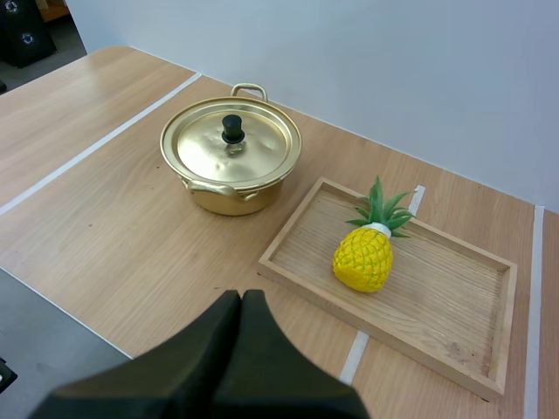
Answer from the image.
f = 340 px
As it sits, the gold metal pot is 103 millimetres tall.
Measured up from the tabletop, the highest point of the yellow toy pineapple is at 66 millimetres.
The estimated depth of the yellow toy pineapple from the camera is 334 millimetres.
